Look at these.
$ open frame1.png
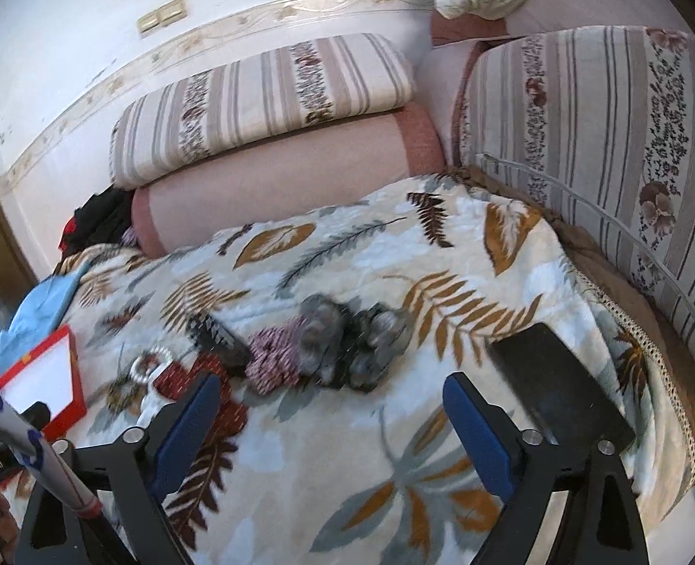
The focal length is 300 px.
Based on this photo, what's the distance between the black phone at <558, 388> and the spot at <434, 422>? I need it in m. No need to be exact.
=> 0.11
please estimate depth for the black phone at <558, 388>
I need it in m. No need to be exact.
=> 0.19
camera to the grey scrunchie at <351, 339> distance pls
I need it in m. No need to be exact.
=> 0.25
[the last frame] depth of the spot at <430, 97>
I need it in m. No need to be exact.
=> 0.64
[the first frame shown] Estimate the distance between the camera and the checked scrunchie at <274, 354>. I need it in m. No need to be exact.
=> 0.27
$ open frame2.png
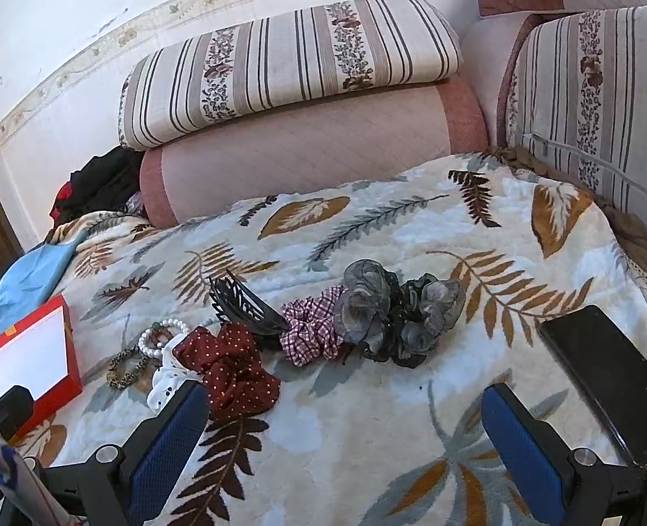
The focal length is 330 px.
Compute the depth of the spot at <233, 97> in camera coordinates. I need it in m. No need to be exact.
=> 0.58
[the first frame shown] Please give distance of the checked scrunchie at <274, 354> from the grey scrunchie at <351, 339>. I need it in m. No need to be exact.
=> 0.08
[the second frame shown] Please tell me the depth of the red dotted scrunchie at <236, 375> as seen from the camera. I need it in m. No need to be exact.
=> 0.25
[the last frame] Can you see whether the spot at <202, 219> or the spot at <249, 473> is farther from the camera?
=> spot at <202, 219>
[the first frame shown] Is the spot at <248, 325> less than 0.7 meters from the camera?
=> yep
